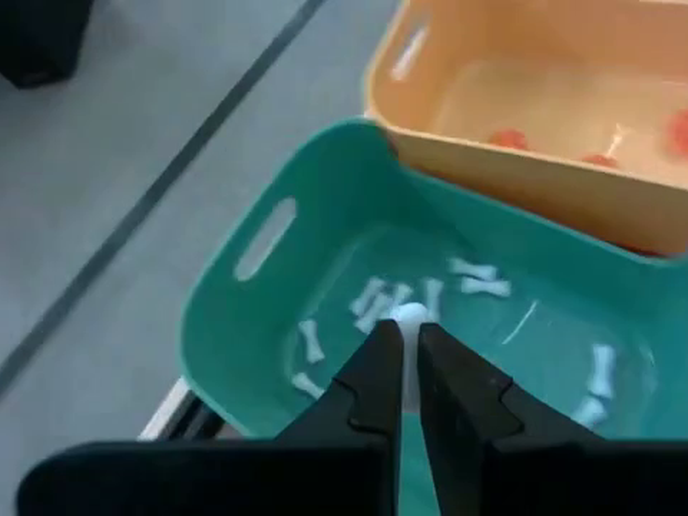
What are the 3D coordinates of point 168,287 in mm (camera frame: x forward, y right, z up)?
(1331, -492, -83)

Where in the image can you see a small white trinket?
[407, 316]

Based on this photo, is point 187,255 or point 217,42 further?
point 217,42

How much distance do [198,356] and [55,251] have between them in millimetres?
1582

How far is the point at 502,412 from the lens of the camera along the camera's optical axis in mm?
64

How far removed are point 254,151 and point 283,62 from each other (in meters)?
0.376

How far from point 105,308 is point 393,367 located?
1467 millimetres

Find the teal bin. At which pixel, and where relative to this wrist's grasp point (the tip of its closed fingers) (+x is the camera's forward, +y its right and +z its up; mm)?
(251, 258), offset (120, -60, 20)

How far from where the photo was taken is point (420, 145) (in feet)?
0.699

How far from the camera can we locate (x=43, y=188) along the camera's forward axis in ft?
5.481

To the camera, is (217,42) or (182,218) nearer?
(182,218)

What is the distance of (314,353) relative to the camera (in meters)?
0.255

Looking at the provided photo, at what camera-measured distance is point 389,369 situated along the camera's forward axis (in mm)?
79

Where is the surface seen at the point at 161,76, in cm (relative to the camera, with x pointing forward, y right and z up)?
(175.2, -67.4, 67.0)

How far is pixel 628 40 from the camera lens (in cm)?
26.1

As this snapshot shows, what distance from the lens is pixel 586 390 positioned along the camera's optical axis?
0.702ft

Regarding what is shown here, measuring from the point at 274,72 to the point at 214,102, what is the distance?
230 millimetres

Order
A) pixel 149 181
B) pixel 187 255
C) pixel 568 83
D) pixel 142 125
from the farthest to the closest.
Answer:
pixel 142 125, pixel 149 181, pixel 187 255, pixel 568 83

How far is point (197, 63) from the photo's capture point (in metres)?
1.730
